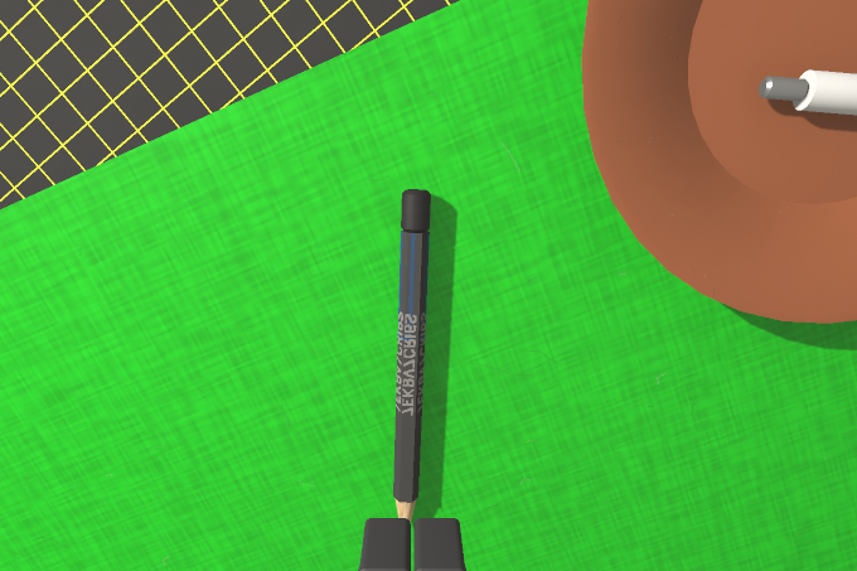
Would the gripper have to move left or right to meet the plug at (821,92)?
right

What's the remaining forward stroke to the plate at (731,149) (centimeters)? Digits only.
7.5

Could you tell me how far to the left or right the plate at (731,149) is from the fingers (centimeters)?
8.8 to the right

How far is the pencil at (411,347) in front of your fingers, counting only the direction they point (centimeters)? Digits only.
7.2

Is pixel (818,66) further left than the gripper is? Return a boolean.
false

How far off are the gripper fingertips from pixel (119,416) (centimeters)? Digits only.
12.4

